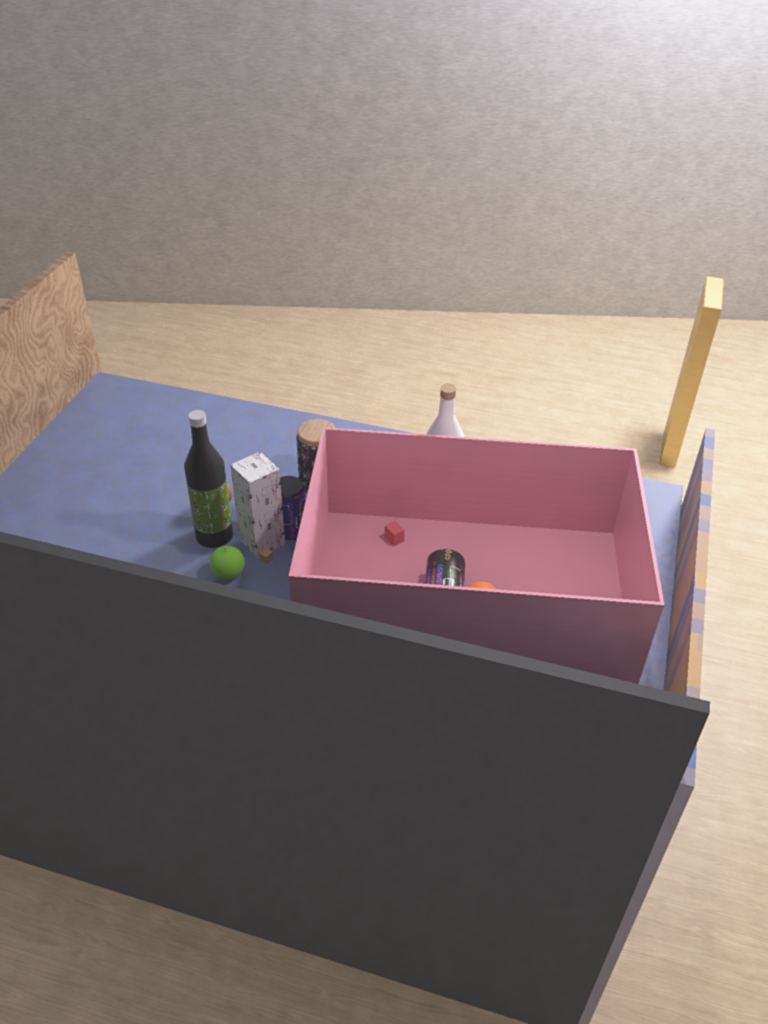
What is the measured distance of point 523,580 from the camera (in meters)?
1.805

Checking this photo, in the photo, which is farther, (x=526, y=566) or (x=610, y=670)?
(x=526, y=566)

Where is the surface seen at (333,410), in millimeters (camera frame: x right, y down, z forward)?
(-198, -398, 3647)

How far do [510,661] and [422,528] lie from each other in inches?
26.65

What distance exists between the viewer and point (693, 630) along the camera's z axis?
59.99 inches

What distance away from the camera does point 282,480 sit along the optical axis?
1831mm

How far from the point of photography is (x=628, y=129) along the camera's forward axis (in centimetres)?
365.9

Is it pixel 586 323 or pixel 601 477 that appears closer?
pixel 601 477

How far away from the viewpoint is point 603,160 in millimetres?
3744

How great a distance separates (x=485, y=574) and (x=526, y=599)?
0.326m

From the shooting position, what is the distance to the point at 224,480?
1.780 meters

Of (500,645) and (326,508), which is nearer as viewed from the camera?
(500,645)

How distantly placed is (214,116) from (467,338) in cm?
136.5

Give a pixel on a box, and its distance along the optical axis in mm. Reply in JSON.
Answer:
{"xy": [258, 503], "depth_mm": 1756}

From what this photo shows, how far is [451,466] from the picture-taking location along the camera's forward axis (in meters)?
1.829

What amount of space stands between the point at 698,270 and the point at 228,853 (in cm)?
325.3

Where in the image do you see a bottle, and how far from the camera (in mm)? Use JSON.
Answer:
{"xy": [207, 487], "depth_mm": 1755}

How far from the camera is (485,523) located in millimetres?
1922

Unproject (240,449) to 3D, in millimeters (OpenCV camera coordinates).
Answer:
(-324, -141, 2097)
